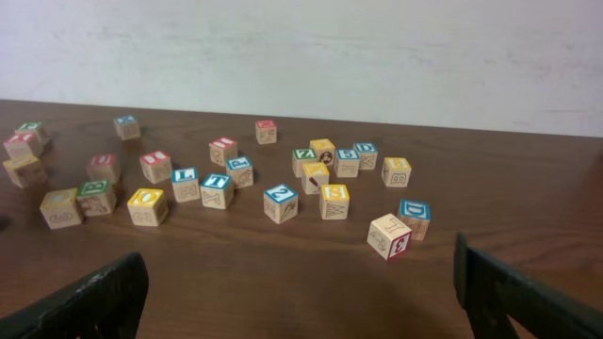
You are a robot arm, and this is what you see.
Seen from the wrist camera, if a straight sideways move brings the gripper against the cube @ (61, 213), which side of the cube @ (61, 213), right or left, stays untouched? left
If a line-scan sensor read this frame column by column starting from the right edge, which would it capture first, the block @ (388, 239) or the cube @ (61, 213)? the block
Turning the photo 90 degrees so its left edge becomes the bottom, would the block @ (388, 239) be above or below the gripper? above
